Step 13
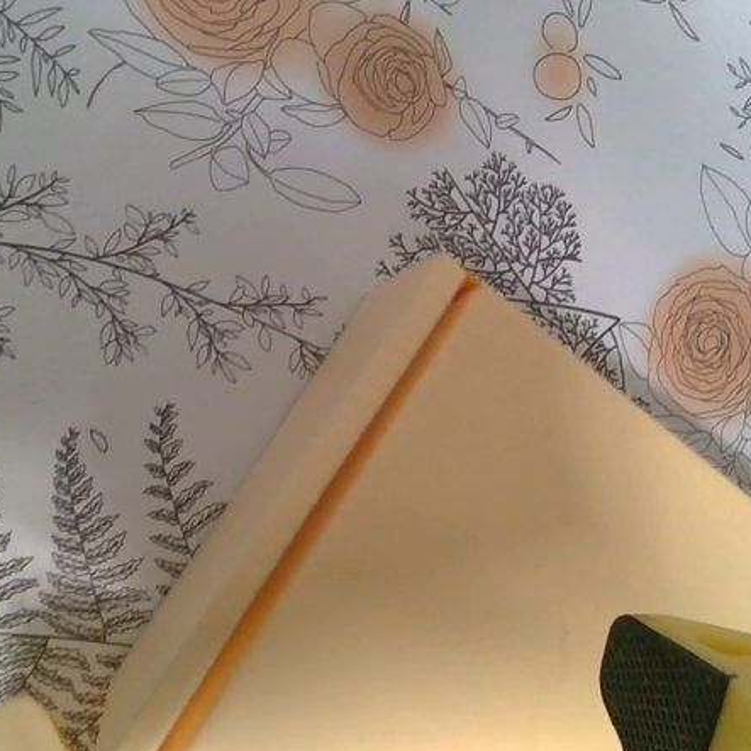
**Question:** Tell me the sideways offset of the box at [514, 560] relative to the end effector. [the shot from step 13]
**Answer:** It's 3.8 centimeters to the right.

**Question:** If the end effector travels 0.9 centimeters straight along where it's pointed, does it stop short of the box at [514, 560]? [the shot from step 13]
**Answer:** yes

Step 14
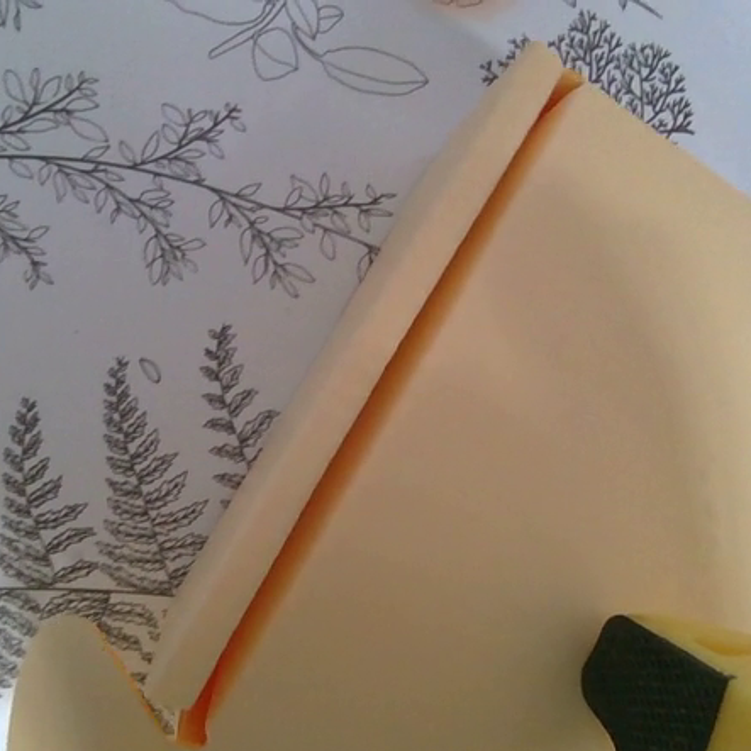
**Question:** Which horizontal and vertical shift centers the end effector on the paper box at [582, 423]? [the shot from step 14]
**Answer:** 4.9 centimeters to the right and 2.1 centimeters up, roughly.

